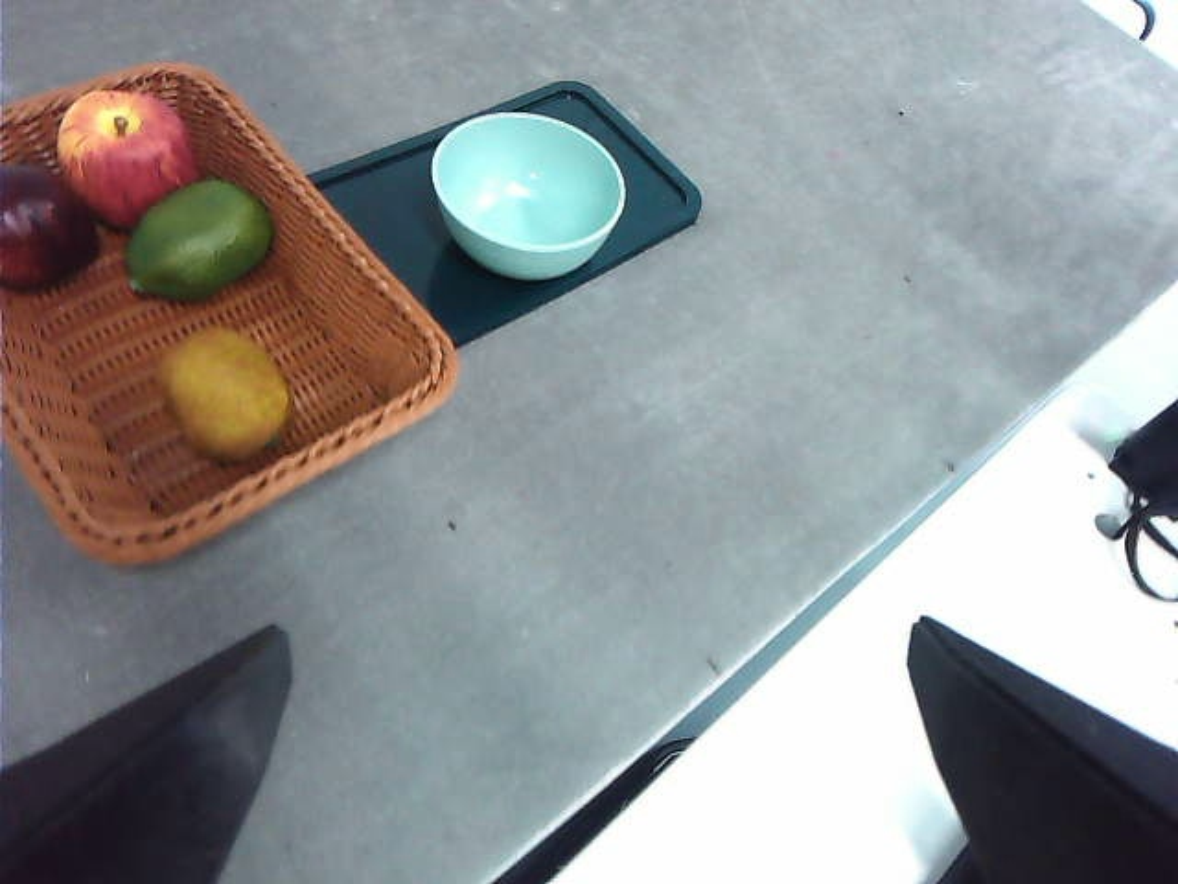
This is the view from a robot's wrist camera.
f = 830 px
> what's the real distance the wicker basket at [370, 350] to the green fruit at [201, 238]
10.4 cm
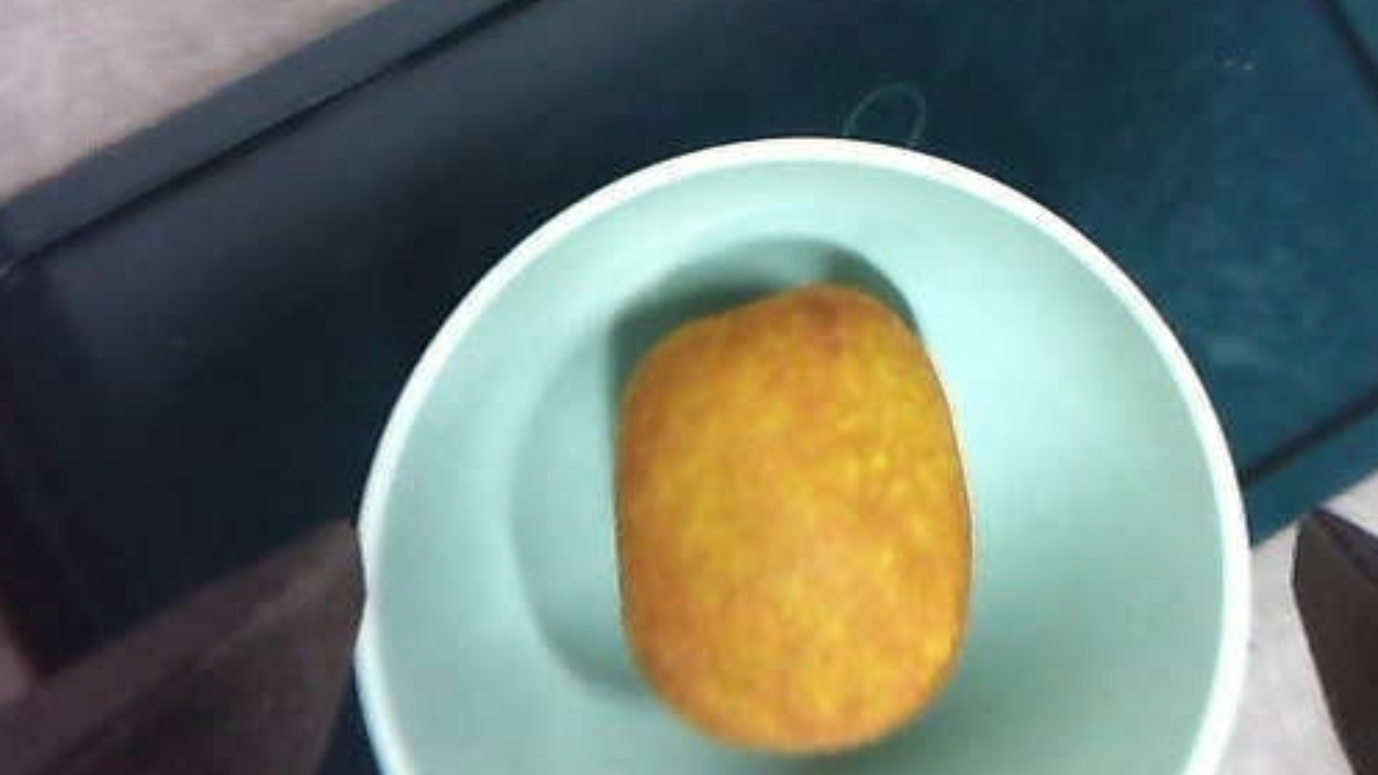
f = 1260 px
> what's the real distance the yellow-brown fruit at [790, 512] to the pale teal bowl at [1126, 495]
5.2 cm
